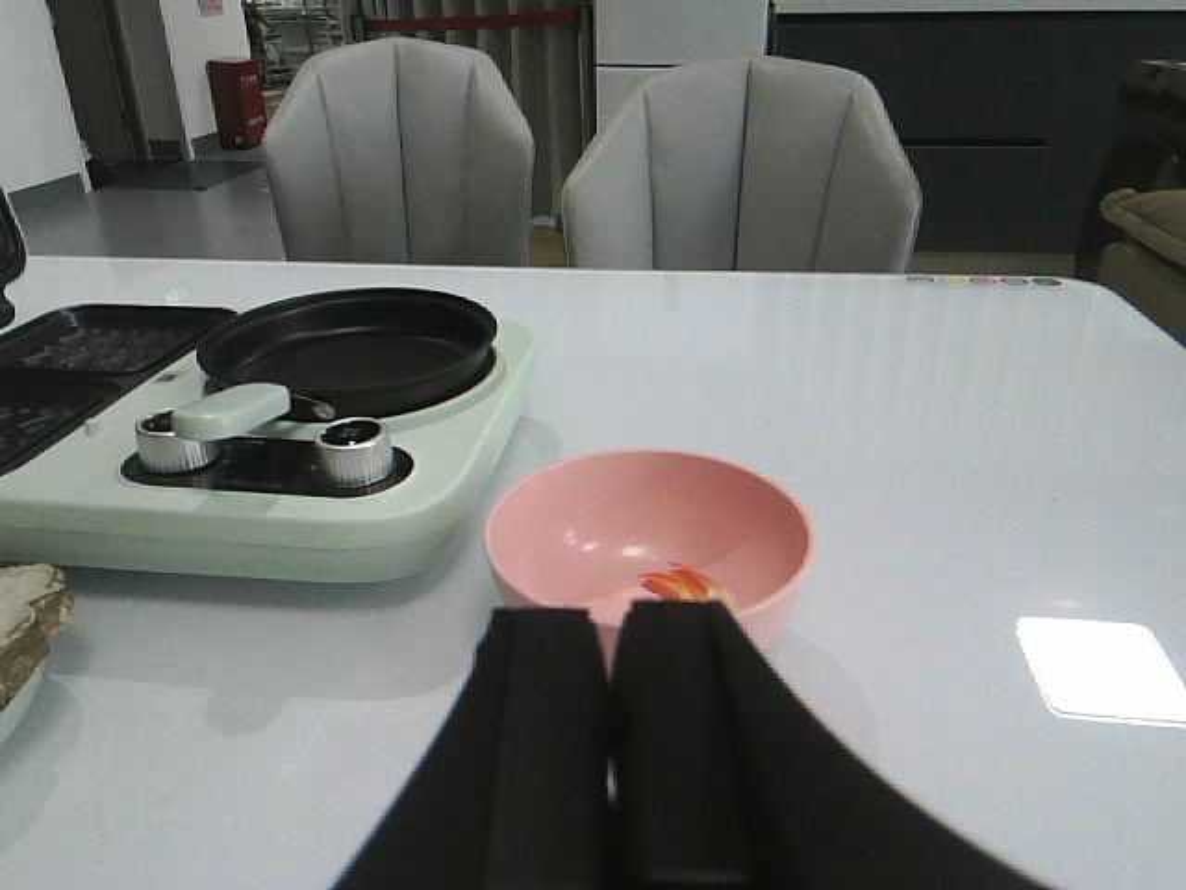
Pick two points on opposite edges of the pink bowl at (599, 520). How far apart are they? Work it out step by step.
Physical size: about 12.5 cm
Opposite edges: (488, 554), (810, 554)
Apparent size = 810 - 488 = 322 px
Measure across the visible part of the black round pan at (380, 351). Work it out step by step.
Physical size: about 15.8 cm
Opposite edges: (199, 360), (491, 347)
Apparent size = sqrt((491 - 199)^2 + (360 - 347)^2) = 292 px
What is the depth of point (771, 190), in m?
1.281
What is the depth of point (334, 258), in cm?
172.7
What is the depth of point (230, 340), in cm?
52.9
